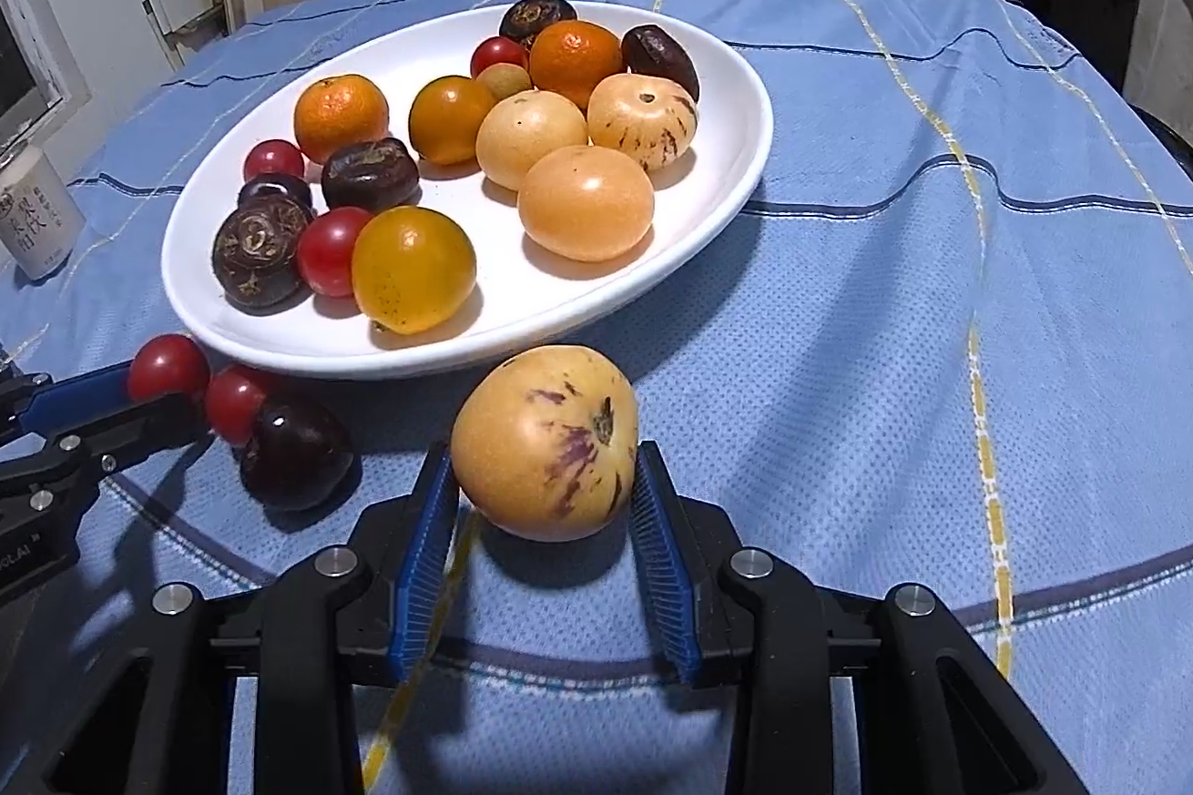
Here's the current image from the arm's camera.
Which way the dark purple fruit at (297, 457) moves to reach the white plate at (732, 107), left or right in the image: right.
Left/right direction to push the brownish-yellow fruit at (545, 441) to the dark purple fruit at (297, 457): left.
Pushing the brownish-yellow fruit at (545, 441) to the white plate at (732, 107) moves it, in depth from the camera, farther
Along the image's vertical axis, the brownish-yellow fruit at (545, 441) is displaced from the white plate at (732, 107) in this direction: down.
